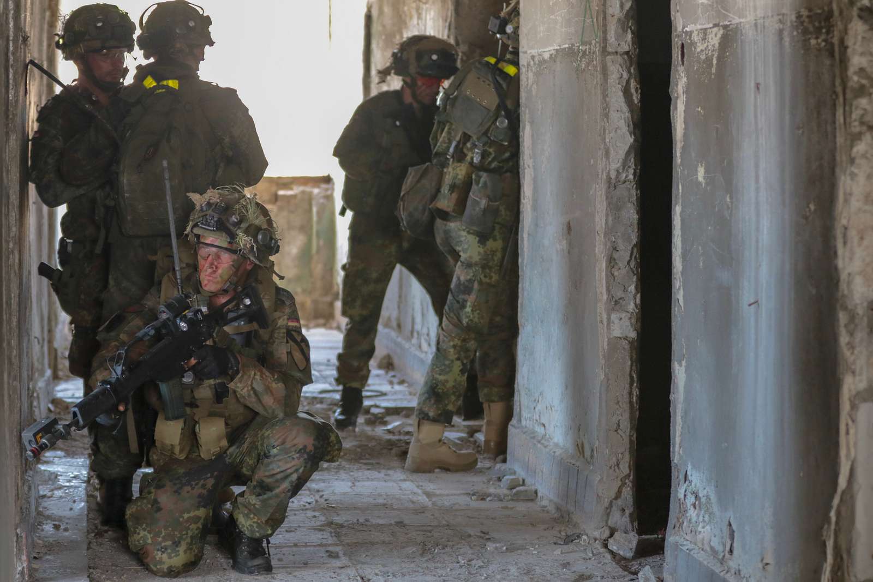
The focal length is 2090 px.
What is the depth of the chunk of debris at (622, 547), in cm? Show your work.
Endpoints: (606, 542), (638, 542)
Physical size ~ 11.3 cm
Size in the image = 638 - 606 = 32 px
Distance from the camera = focal length * physical size / size in the image = 2090 * 11.3 / 32 = 738.0 cm
